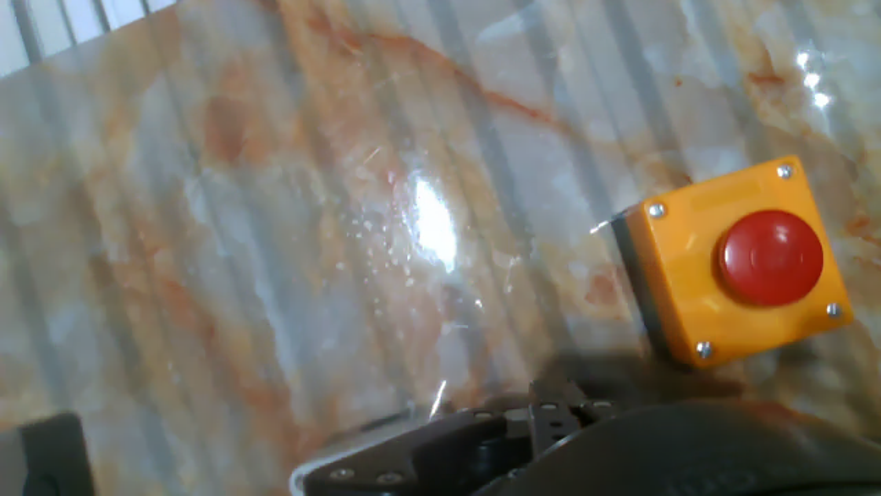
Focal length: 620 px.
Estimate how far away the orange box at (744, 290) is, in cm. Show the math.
Actual span ≈ 7.7 cm
Endpoints: (711, 180), (762, 350)
Span in the image = sqrt((762 - 711)^2 + (350 - 180)^2) = 177 px
Depth = focal length * actual span / span in the image = 620 * 7.7 / 177 = 27.0 cm
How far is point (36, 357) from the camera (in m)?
0.348
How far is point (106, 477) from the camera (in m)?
0.342
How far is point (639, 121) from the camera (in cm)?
34.2
